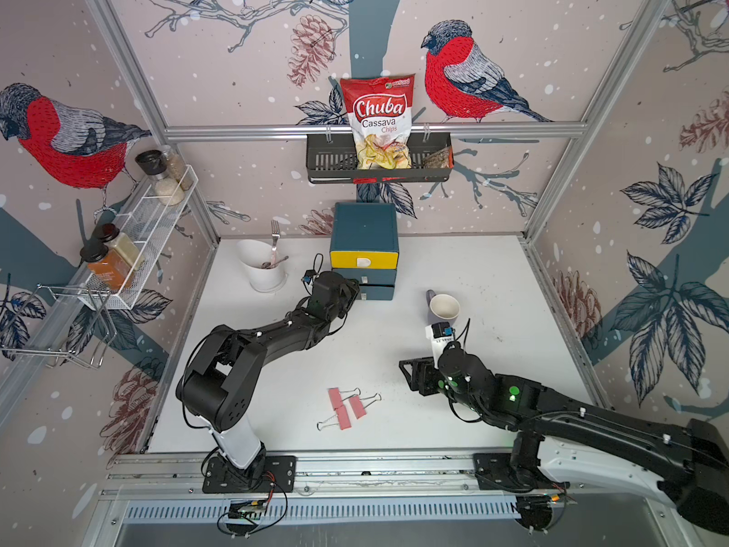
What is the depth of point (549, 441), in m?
0.639
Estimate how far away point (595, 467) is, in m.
0.553
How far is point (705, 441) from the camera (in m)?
0.430
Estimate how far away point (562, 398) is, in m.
0.531
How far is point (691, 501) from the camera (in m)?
0.418
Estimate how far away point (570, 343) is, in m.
0.979
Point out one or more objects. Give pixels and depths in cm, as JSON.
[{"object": "black wire basket", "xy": [435, 164], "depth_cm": 90.8}, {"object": "white utensil cup", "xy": [271, 276], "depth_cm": 100.1}, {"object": "metal fork", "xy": [275, 227], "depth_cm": 104.3}]
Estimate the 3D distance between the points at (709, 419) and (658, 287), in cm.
26.9
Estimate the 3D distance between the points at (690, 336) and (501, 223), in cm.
64.3
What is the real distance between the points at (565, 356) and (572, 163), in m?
0.575
